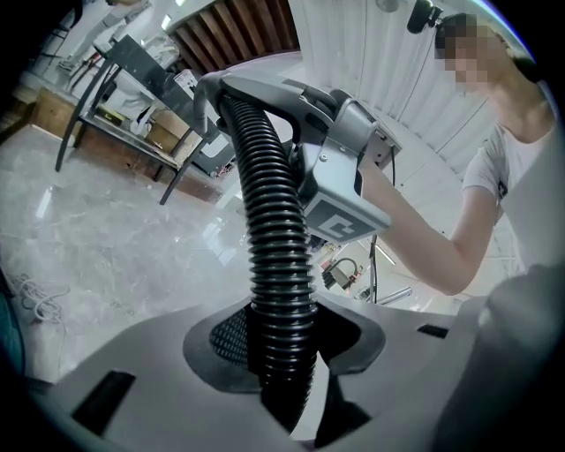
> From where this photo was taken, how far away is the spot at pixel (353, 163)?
about 10.3 cm
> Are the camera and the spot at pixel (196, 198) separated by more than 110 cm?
yep
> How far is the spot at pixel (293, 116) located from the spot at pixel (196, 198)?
about 209.9 cm
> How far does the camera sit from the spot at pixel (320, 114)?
about 10.6 cm
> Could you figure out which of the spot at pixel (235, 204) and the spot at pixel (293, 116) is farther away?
the spot at pixel (235, 204)
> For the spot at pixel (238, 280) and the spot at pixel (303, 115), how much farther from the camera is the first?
about 104.5 cm
